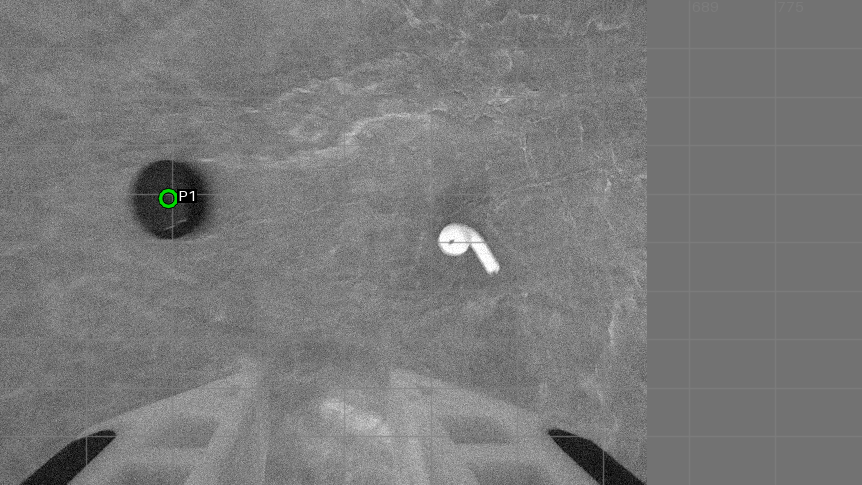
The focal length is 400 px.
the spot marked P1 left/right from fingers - 4 in left
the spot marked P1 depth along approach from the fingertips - 6 in
